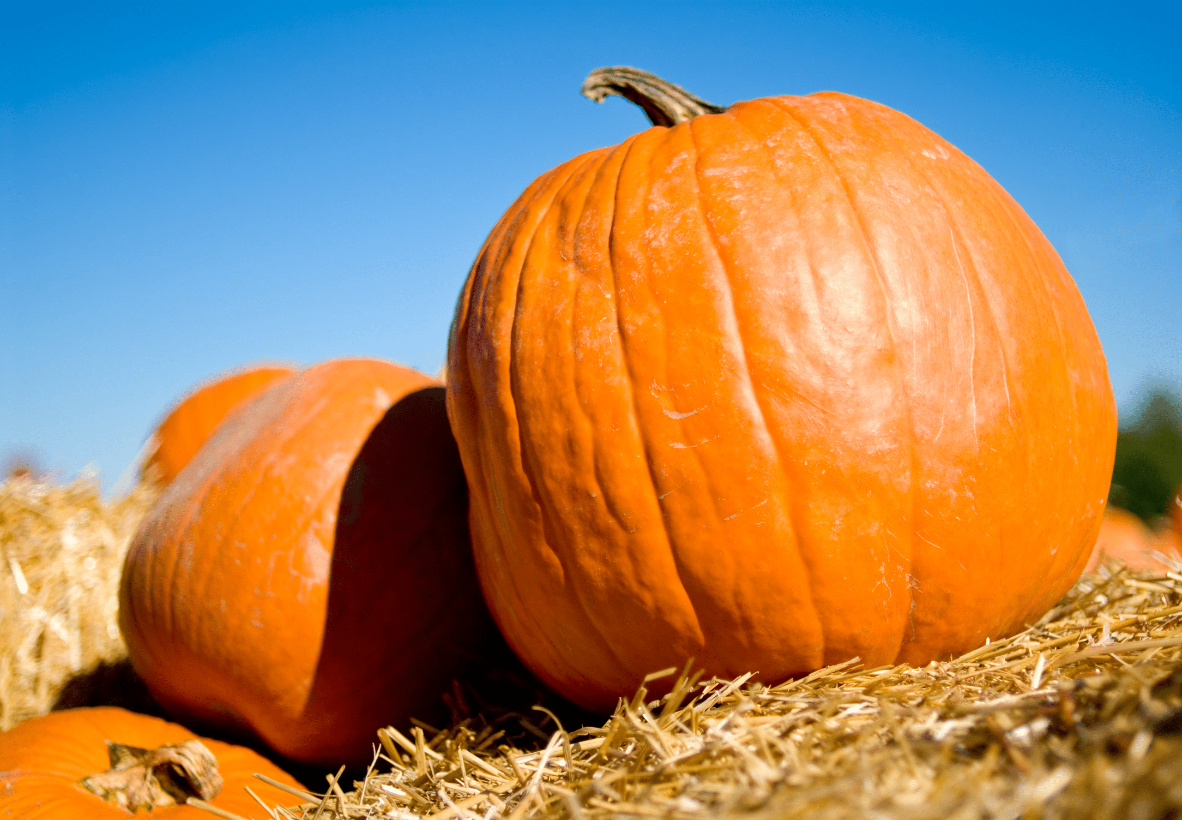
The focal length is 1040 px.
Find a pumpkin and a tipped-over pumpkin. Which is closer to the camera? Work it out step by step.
Pumpkin: pixel (769, 399), depth ~ 45.5 cm
Tipped-over pumpkin: pixel (311, 565), depth ~ 60.1 cm
Comparison: 45.5 < 60.1
Answer: pumpkin
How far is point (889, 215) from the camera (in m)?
0.475
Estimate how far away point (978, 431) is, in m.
0.461
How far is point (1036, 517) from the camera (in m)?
0.477
